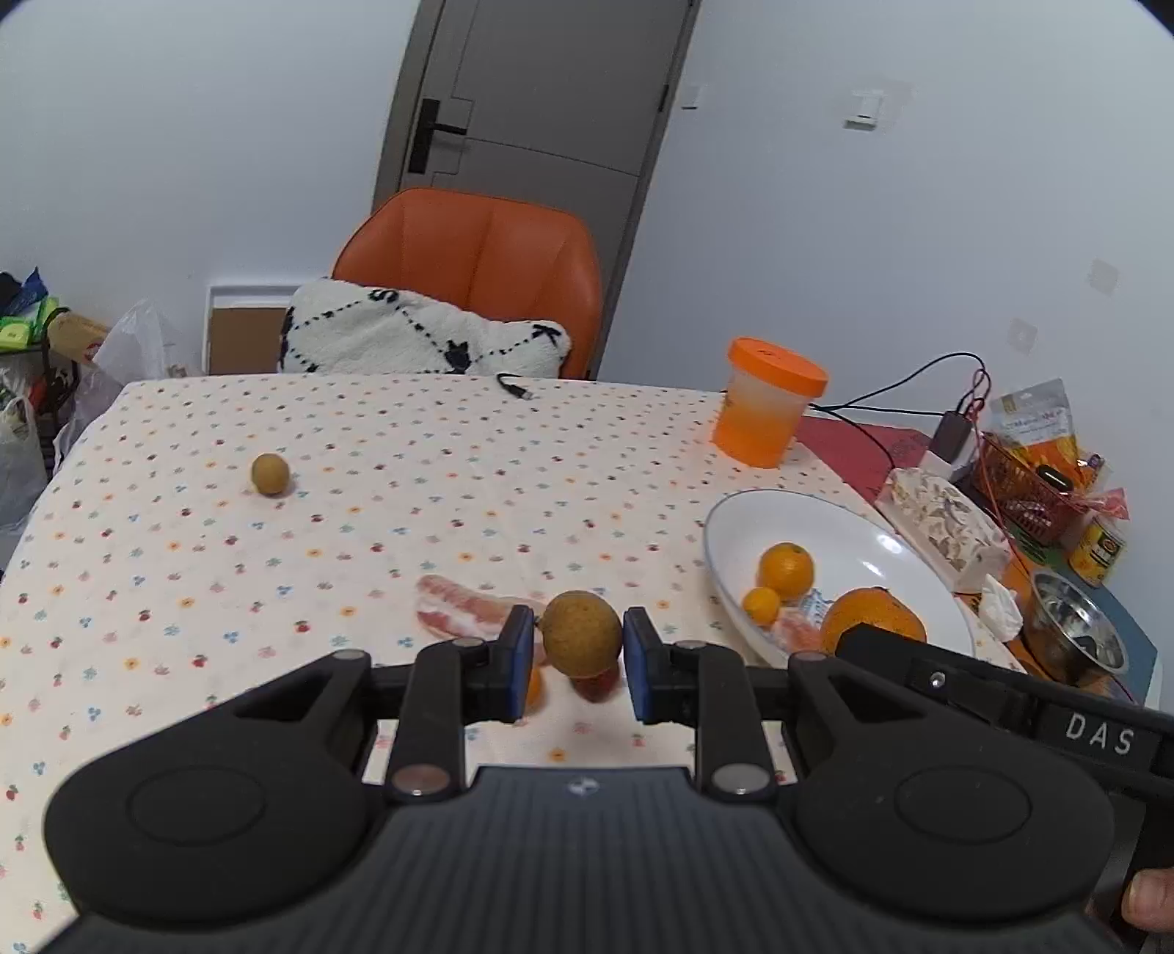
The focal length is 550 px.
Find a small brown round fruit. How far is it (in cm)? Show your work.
Location: (580, 627)
Edges: (572, 590), (591, 676)
Size in the image = √((591 - 572)² + (676 - 590)²) = 88 px
True size ≈ 2.5 cm
Distance = focal length · true size / size in the image = 550 · 2.5 / 88 = 15.6 cm
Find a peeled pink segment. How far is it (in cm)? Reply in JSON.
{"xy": [450, 610], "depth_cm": 25.3}
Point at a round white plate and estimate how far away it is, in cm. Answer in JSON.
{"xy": [853, 555], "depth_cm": 38.4}
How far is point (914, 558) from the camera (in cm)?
36.4
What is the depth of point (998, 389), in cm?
74.6
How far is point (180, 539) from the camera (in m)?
0.254
